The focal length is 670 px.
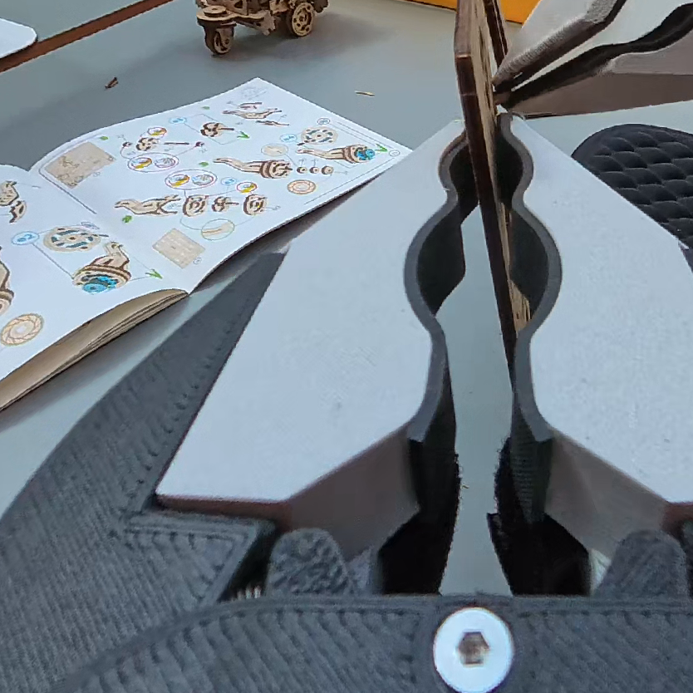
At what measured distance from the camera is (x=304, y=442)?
77mm

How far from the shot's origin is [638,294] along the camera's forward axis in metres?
0.082

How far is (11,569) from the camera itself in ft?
0.241

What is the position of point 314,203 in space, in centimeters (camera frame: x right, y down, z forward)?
(-1.5, -7.6, 35.1)

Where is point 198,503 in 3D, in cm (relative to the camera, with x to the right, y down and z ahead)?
(-1.3, 1.4, 7.5)

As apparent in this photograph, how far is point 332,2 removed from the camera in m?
0.547

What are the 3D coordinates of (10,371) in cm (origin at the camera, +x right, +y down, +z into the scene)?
(-11.6, 0.3, 28.3)

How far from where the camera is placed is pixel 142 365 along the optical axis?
8.9 cm

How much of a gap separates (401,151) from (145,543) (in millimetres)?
342

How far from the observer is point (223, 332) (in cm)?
9.0

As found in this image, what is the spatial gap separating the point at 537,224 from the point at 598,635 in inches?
2.27

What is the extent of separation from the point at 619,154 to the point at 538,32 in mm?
240

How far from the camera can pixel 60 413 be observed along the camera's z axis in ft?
0.937

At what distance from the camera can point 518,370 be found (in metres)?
0.078

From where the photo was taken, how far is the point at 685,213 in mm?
306
